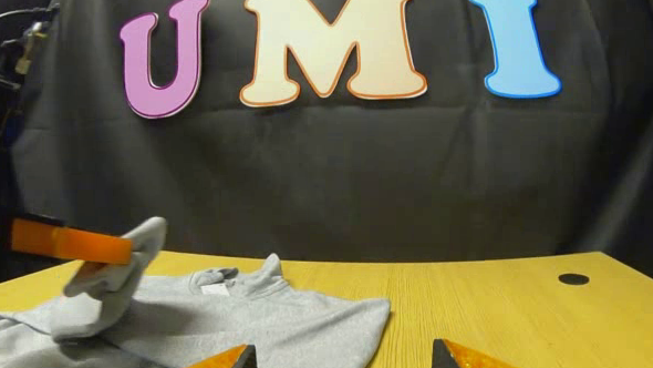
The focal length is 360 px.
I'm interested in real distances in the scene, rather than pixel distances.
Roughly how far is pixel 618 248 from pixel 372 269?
0.59 m

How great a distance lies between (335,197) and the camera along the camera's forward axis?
0.68 meters

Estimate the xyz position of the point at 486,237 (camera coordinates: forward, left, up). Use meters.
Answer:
(0.639, -0.312, -0.119)

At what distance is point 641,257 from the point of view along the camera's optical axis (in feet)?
1.98

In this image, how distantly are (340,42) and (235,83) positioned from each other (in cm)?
23.2

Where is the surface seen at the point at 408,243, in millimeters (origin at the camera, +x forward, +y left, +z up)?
(664, -159, -130)

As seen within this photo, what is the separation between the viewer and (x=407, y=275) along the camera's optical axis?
22.71 inches

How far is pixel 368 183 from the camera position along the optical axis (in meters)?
0.66

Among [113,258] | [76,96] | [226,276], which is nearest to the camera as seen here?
[113,258]

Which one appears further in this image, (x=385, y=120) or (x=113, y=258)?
(x=385, y=120)

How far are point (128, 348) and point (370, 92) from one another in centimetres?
59.5

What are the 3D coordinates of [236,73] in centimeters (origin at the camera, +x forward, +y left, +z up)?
(68.8, 18.8, 25.8)

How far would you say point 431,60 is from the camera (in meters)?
0.62

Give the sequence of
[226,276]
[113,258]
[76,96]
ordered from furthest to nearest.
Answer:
[76,96] > [226,276] > [113,258]

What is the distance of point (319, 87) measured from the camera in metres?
0.66

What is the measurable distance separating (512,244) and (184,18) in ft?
2.98

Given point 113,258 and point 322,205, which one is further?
point 322,205

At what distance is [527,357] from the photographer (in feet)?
0.91

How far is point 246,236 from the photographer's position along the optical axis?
72.8 centimetres

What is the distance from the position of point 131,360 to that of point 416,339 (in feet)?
1.01

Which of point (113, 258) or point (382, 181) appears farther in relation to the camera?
point (382, 181)

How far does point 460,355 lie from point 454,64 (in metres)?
0.63

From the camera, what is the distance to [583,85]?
1.912 ft
